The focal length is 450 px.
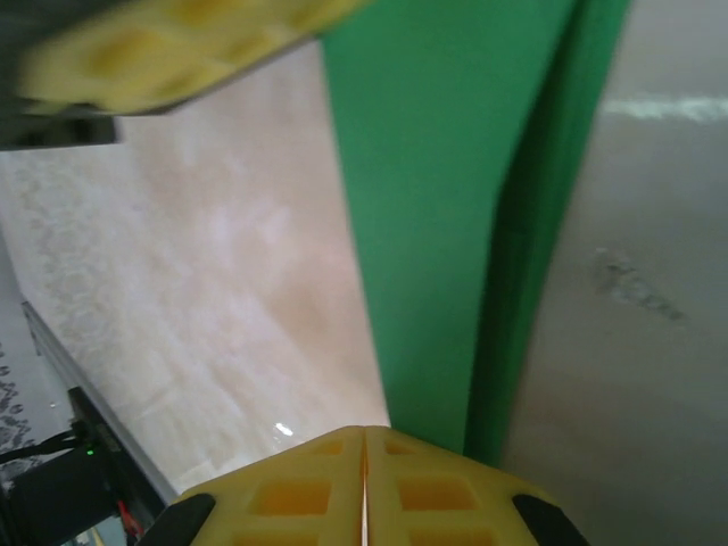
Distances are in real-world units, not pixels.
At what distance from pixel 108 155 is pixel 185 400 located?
11.1 centimetres

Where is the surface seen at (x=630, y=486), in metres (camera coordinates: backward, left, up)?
(-0.066, -0.040, -0.031)

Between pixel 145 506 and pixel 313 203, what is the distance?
295 millimetres

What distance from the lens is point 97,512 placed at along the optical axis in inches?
13.54

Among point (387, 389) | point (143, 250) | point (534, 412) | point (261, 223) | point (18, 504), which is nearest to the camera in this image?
point (534, 412)

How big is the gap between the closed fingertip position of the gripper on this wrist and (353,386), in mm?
18

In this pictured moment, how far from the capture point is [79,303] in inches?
12.03

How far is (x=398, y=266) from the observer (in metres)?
0.09

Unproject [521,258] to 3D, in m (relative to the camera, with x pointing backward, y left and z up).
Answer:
(-0.068, -0.024, 0.003)

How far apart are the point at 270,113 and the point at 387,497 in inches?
3.27

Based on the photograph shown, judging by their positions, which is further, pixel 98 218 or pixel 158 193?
pixel 98 218

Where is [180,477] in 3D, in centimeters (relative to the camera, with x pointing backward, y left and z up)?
(-24.7, 10.3, -11.1)

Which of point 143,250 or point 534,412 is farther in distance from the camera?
point 143,250

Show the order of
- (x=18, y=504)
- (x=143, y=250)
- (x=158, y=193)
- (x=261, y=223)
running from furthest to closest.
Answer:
(x=18, y=504) → (x=143, y=250) → (x=158, y=193) → (x=261, y=223)

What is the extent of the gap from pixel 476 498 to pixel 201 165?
113 mm

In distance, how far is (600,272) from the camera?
6.1 cm

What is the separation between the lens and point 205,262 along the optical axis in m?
0.15

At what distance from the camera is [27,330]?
551mm

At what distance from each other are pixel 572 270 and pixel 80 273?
0.30 m

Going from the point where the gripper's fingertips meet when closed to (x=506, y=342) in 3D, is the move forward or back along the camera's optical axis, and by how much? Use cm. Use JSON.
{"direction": "back", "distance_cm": 2.0}

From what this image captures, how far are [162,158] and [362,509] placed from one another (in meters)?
0.13

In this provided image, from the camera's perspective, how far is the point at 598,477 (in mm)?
70

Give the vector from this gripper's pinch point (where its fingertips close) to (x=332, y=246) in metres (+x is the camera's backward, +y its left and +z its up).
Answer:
(-0.006, 0.008, 0.042)

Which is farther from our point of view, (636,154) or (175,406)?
(175,406)

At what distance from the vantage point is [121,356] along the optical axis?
263 millimetres

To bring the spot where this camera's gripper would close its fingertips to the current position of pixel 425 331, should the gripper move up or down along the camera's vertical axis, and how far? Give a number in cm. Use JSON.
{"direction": "up", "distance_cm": 2.5}

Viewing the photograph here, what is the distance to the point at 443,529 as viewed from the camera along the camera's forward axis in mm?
57
